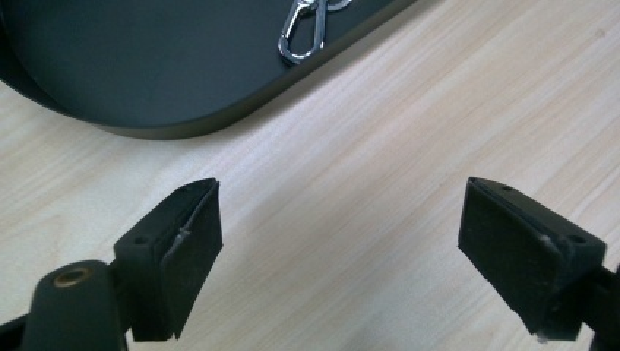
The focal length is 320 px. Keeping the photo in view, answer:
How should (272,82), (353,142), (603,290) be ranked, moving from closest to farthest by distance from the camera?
(603,290)
(272,82)
(353,142)

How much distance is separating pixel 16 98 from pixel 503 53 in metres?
0.252

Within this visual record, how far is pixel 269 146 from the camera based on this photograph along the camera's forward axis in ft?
0.526

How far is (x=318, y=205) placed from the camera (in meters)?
0.161

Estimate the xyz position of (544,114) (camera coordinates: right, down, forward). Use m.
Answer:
(0.134, -0.035, 0.181)

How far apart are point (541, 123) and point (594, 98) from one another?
3.8cm

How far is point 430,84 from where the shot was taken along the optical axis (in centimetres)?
17.3

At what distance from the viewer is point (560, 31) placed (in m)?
0.185

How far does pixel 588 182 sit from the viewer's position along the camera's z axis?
18.2 cm

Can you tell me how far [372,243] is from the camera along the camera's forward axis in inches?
6.45

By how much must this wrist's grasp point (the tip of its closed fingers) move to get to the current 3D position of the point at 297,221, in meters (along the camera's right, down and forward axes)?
(-0.016, 0.016, 0.046)

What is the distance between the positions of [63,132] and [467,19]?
0.218 m

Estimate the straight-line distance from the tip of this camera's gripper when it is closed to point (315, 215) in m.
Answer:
0.050

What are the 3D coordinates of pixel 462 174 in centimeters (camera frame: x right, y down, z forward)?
(8.3, -0.1, 17.2)

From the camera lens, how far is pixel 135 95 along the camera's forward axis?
154 mm

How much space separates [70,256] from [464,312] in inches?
7.77

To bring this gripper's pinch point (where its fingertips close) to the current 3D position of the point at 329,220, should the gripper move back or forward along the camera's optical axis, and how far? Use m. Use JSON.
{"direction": "forward", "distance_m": 0.048}

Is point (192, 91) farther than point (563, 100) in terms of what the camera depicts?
No

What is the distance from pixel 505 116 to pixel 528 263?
133mm

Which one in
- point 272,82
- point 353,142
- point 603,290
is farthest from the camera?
point 353,142

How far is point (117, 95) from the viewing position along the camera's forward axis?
0.153 m

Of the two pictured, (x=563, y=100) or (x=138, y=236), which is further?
(x=563, y=100)

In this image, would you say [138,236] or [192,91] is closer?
[138,236]

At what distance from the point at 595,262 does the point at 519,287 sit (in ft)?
0.054

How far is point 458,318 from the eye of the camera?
16.7cm

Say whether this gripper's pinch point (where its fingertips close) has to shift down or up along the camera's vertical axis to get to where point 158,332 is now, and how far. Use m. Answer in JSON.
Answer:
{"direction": "down", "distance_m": 0.026}

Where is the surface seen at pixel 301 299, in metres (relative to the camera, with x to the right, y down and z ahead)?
(-0.004, 0.061, 0.158)
